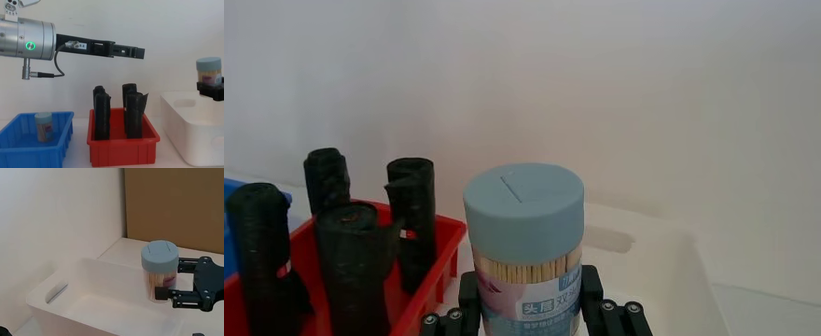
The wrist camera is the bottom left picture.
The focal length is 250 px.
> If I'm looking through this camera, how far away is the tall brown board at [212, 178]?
717 mm
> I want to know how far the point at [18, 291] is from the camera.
571 mm
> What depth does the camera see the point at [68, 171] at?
655 mm
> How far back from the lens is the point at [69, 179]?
662 mm
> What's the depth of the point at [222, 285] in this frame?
314 mm
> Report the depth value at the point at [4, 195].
505 mm
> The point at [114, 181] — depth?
854 mm
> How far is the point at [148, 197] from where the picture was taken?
843 mm
